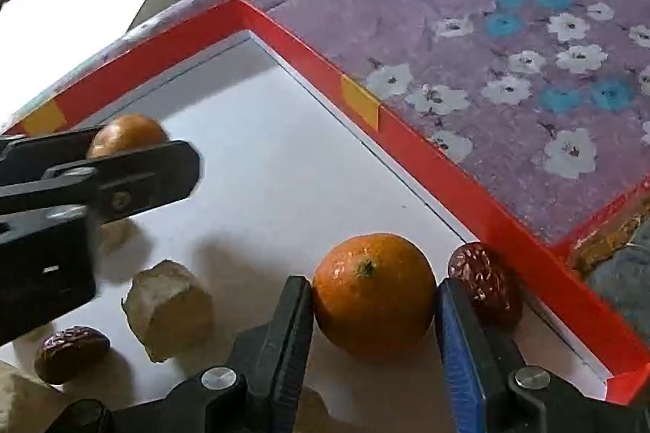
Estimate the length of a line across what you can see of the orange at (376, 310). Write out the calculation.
True size ≈ 3.4 cm
Opposite edges: (367, 235), (382, 360)
Size in the image = √((382 - 367)² + (360 - 235)²) = 126 px
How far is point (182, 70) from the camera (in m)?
0.241
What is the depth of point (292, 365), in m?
0.083
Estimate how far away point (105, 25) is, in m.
2.002
